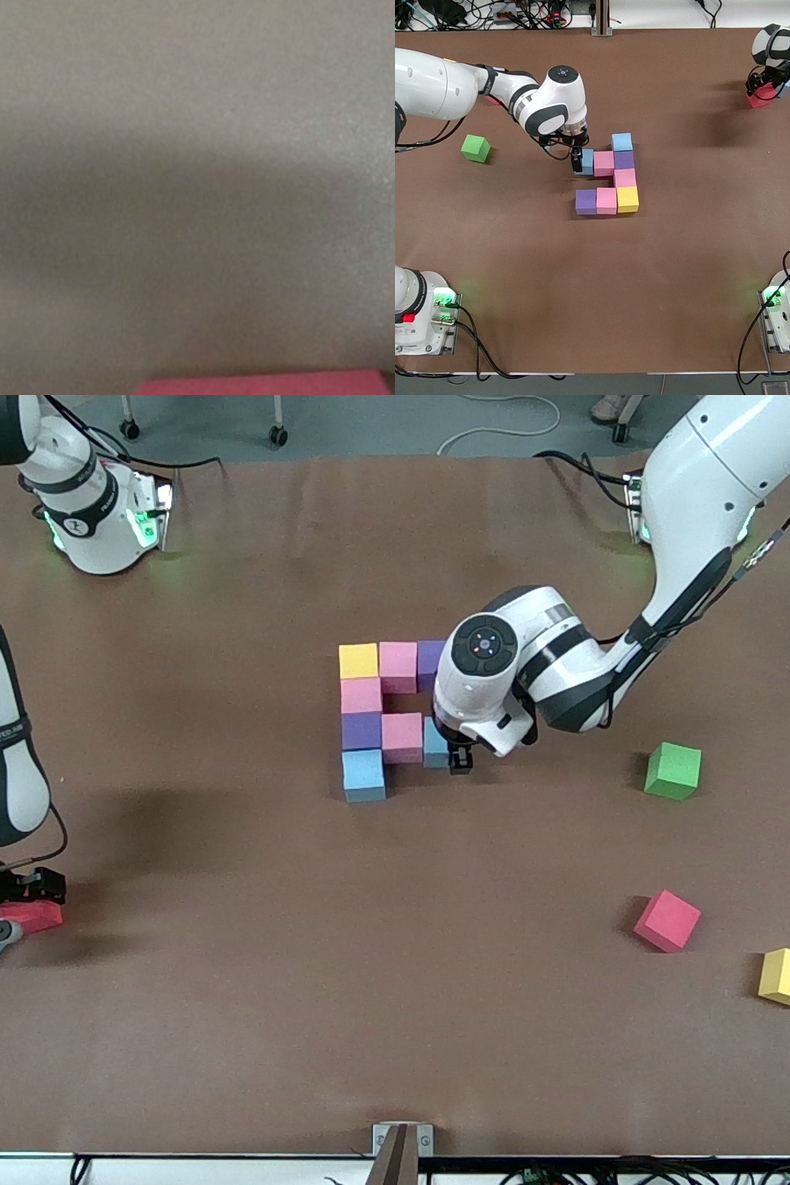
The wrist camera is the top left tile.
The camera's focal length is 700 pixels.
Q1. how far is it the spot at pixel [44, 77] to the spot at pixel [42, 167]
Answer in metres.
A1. 0.023 metres

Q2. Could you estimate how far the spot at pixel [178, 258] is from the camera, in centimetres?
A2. 17.9 centimetres

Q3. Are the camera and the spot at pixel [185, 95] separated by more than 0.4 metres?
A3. no

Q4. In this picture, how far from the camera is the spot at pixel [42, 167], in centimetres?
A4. 18.4 centimetres

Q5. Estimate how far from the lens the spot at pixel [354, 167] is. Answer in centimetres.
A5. 17.3 centimetres

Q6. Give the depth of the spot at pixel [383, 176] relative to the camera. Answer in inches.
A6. 6.8 inches

